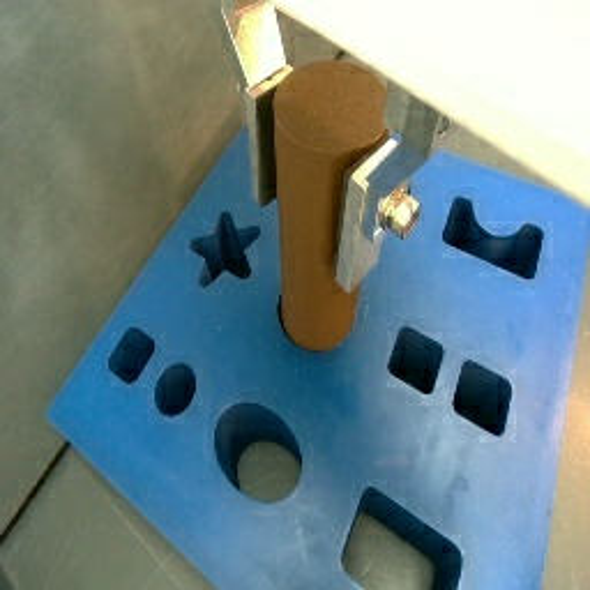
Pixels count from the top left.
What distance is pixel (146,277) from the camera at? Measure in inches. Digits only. 8.7
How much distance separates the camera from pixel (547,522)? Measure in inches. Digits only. 5.8
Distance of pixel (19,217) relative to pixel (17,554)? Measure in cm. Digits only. 14.9
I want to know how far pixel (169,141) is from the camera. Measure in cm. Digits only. 27.2
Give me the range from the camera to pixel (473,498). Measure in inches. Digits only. 6.0
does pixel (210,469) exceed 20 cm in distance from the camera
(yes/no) No
